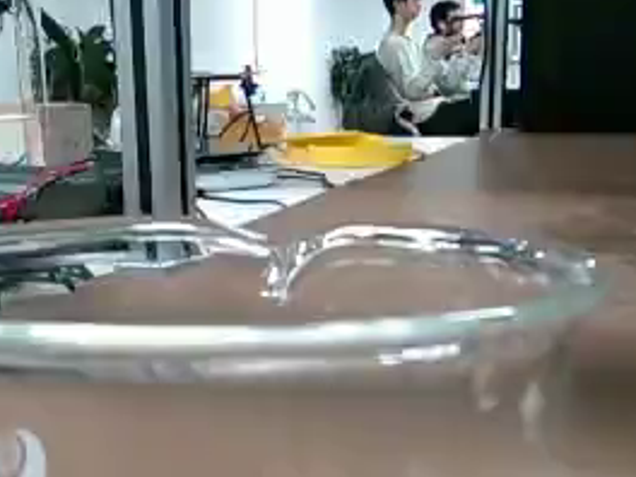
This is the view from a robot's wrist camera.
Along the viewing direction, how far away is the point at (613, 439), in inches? 14.1 inches
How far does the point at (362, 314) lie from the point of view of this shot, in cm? 23.3 centimeters
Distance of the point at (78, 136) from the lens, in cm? 129.9 centimeters
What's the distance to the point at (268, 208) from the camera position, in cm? 93.4 centimeters
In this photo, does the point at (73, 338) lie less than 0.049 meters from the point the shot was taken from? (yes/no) No
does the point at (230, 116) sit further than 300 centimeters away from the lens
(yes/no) No
